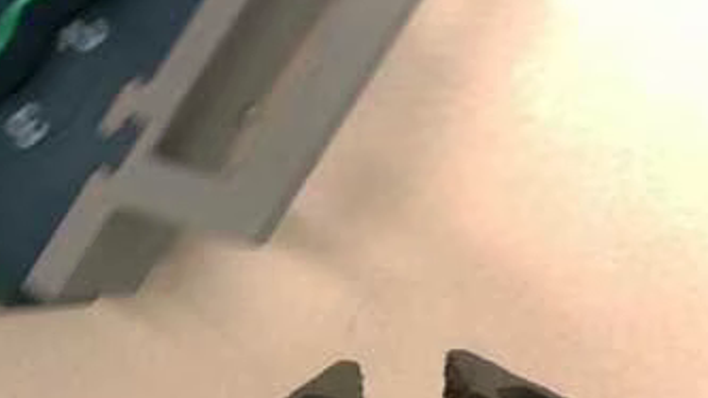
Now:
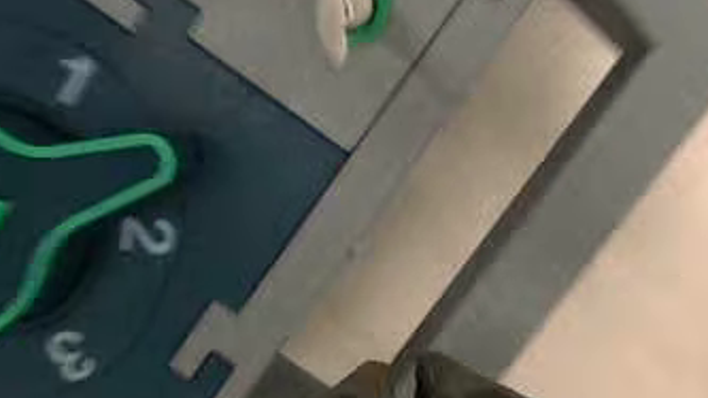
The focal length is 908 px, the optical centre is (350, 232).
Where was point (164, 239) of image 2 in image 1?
[96, 38]
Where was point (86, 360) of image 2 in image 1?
[42, 124]
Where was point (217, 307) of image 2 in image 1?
[133, 83]
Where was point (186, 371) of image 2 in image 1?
[110, 130]
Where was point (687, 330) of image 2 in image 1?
[517, 180]
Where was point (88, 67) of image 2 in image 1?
out of view
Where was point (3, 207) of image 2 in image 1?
out of view
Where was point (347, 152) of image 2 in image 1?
out of view
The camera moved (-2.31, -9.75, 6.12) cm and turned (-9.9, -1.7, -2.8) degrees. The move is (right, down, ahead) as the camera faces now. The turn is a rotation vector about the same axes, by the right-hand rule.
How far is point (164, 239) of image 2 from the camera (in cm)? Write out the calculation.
Match in image 1: (96, 38)
Lens distortion: small
With the camera's turn undone = (96, 38) rotated by (9.9, 1.7, 2.8) degrees = (126, -144)
Disparity in y = -144 - 239 = -383 px
Pixels from centre = -144 - 232 = -376 px
Depth = (focal length * move down - pixels from centre * move ahead) / disparity = (908 * (-9.75) - (-376) * 6.12) / (-383) = (-8853 - (-2301.12)) / (-383) = -6551.88 / (-383) = 17.1 cm
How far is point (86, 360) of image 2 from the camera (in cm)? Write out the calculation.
Match in image 1: (42, 124)
Lens distortion: small
With the camera's turn undone = (42, 124) rotated by (9.9, 1.7, 2.8) degrees = (70, -53)
Disparity in y = -53 - 360 = -413 px
Pixels from centre = -53 - 232 = -285 px
Depth = (focal length * move down - pixels from centre * move ahead) / disparity = (908 * (-9.75) - (-285) * 6.12) / (-413) = (-8853 - (-1744.2)) / (-413) = -7108.8 / (-413) = 17.2 cm
